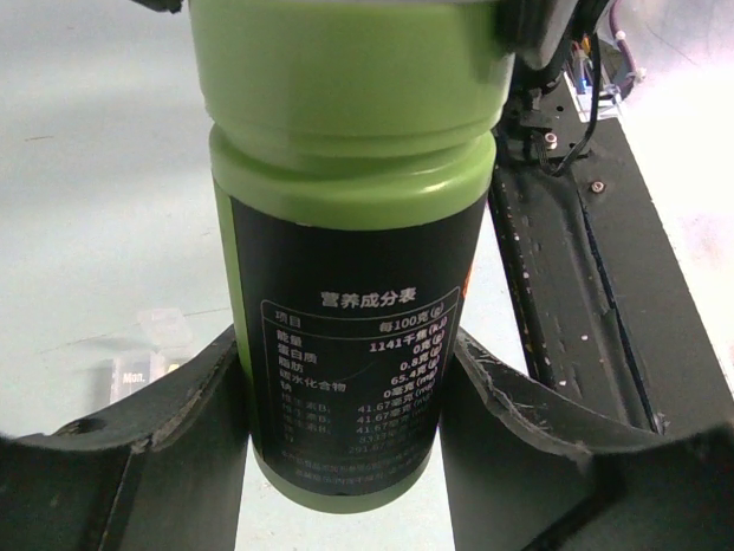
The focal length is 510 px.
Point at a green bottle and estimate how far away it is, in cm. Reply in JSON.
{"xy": [353, 77], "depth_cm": 6.3}
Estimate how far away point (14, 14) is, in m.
0.525
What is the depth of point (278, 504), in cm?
32.9
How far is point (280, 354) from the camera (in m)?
0.094
